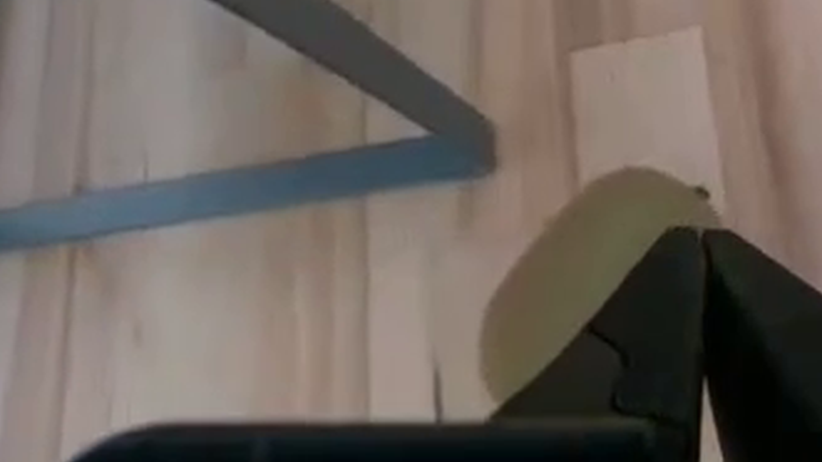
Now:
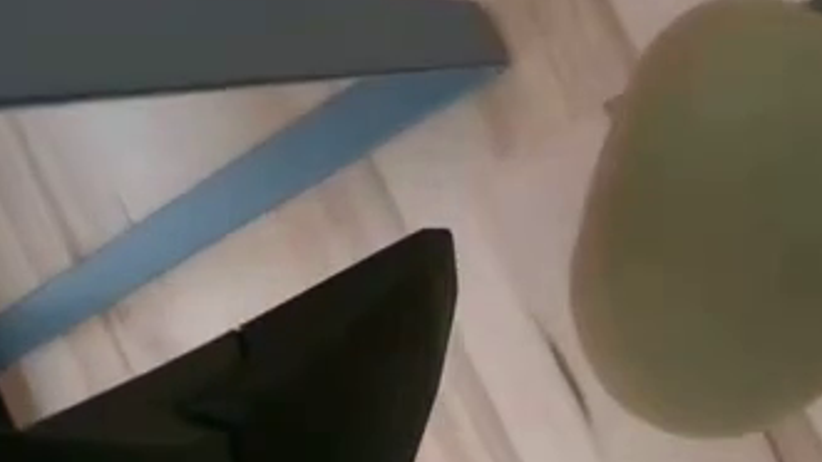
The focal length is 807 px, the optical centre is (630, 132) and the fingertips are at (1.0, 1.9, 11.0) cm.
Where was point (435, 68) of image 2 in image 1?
[447, 148]
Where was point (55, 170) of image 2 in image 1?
[103, 115]
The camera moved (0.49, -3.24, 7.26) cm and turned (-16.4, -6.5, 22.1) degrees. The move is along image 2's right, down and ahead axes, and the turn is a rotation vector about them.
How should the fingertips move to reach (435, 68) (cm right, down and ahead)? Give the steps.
In image 1: (447, 148)
Lens distortion: small
Corrected for the turn = (447, 148) rotated by (16.4, 6.5, -22.1) degrees = (511, -29)
Shift in y = -29 - 68 = -97 px
Pixels from centre = -29 - 132 = -161 px
Depth = (focal length * move down - pixels from centre * move ahead) / shift = (807 * (-3.24) - (-161) * 7.26) / (-97) = (-2614.68 - (-1168.86)) / (-97) = -1445.82 / (-97) = 14.9 cm
Right of the camera = (x - centre x) * depth / focal length = (435 - 630) * 14.9 / 807 = -3.6 cm
Down from the camera = (y - centre y) * depth / focal length = (68 - 132) * 14.9 / 807 = -1.2 cm
Offset = (right, down, depth) - fingertips = (-3.6, -1.2, 14.9) - (1.0, 1.9, 11.0) = (-4.6, -3.1, 3.9) cm
Would the fingertips close on that exact spot? no
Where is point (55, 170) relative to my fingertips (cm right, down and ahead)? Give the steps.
In image 1: (103, 115)
Lens distortion: small
Corrected for the turn = (103, 115) rotated by (16.4, 6.5, -22.1) degrees = (206, 68)
Shift in x = 206 - 55 = 151 px
Pixels from centre = 206 - 630 = -424 px
Depth = (focal length * move right - pixels from centre * move ahead) / shift = (807 * 0.49 - (-424) * 7.26) / 151 = (395.43 - (-3078.24)) / 151 = 3473.67 / 151 = 23.0 cm
Right of the camera: about -16.6 cm
Down from the camera: about 1.1 cm
Offset = (right, down, depth) - fingertips = (-16.6, 1.1, 23.0) - (1.0, 1.9, 11.0) = (-17.6, -0.8, 12.0) cm
Would the fingertips close on that exact spot? no
